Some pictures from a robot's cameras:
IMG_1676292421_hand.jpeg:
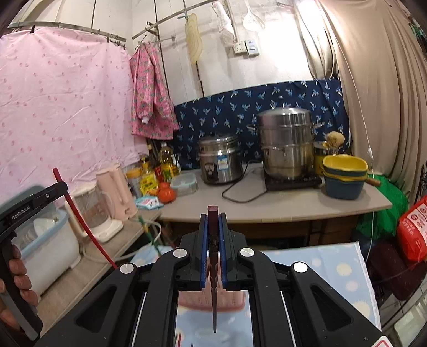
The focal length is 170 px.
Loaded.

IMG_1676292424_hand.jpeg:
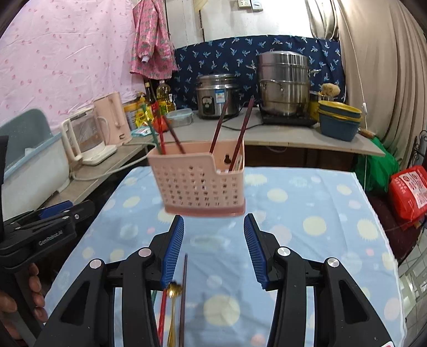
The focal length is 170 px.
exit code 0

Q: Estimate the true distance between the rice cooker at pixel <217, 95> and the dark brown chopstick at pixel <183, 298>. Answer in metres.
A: Approximately 0.894 meters.
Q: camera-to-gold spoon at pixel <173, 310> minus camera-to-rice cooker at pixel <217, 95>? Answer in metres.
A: Approximately -0.666 meters.
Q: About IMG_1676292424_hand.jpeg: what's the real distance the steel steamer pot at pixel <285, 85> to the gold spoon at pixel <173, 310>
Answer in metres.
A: Approximately 0.851 meters.
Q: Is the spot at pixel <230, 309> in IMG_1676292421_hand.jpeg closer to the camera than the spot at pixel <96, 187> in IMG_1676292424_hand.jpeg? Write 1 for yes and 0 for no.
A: 1
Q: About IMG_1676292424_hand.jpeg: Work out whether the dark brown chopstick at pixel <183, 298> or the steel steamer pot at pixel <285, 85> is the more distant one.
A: The steel steamer pot.
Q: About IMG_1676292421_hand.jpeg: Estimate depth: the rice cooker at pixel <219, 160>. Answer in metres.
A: Approximately 0.904 meters.
